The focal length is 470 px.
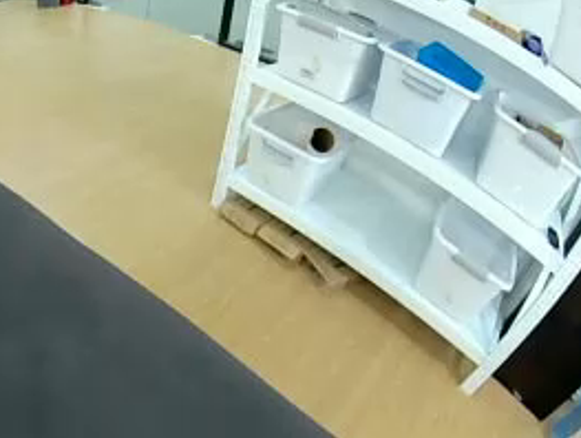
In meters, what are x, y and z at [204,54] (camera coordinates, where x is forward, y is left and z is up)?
(3.158, 0.527, 1.178)

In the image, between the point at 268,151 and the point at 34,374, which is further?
the point at 268,151

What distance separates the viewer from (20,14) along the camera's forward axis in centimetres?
323.1

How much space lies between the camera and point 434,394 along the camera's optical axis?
54.63 inches

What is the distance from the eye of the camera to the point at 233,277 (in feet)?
4.894

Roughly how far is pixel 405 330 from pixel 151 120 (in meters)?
1.488

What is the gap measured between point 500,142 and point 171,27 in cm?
312.8

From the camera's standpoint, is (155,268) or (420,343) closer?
(155,268)

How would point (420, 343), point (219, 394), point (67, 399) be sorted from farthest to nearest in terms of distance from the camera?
point (420, 343), point (219, 394), point (67, 399)

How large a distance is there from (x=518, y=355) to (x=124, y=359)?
1.556 m

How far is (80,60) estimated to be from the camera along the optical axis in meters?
2.602

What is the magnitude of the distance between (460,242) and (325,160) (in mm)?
495

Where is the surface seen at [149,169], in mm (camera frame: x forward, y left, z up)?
(1839, 562, 210)

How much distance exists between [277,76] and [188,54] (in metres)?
1.913

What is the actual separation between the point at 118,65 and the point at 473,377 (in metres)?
2.494

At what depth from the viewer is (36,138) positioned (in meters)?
1.820

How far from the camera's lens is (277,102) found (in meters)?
1.771

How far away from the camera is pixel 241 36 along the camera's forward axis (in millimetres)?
3595

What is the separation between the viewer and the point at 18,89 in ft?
7.025

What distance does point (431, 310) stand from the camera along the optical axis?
1451 mm

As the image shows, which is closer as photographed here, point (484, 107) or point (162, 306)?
point (162, 306)

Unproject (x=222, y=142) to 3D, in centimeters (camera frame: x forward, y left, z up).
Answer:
(217.6, 30.6, 35.9)

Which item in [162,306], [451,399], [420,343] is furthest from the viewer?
[420,343]
